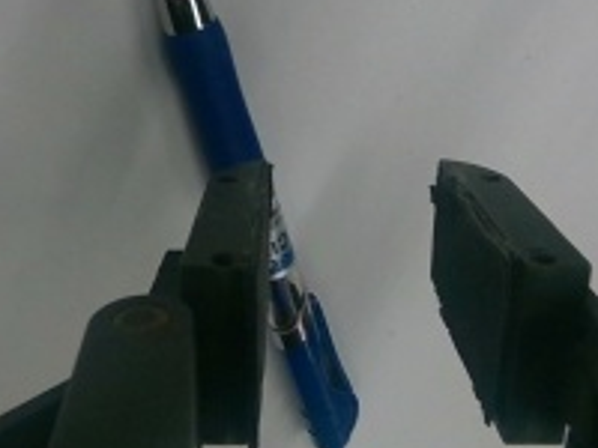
<question>How far back from the lens is the blue pen near x=219, y=112? In millimeters, please. Leave out the unit.</question>
<answer>124</answer>
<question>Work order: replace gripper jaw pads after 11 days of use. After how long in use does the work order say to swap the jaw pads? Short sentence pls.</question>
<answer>They should be replaced after 11 days of use.</answer>
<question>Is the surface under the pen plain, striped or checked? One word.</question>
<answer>Plain</answer>
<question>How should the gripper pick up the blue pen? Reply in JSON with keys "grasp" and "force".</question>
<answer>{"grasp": "close the jaws across the barrel near the middle", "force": "light"}</answer>
<question>how far is the spot at pixel x=103, y=46 from the spot at pixel x=159, y=333 in real life
In millimeters, please. Leave out the unit.</question>
<answer>71</answer>
<question>Work out how far the spot at pixel x=243, y=249 is from the camera's viewpoint. In millimeters, please. Leave out the unit.</question>
<answer>80</answer>
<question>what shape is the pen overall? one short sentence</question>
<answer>It's long, thin and roughly cylindrical.</answer>
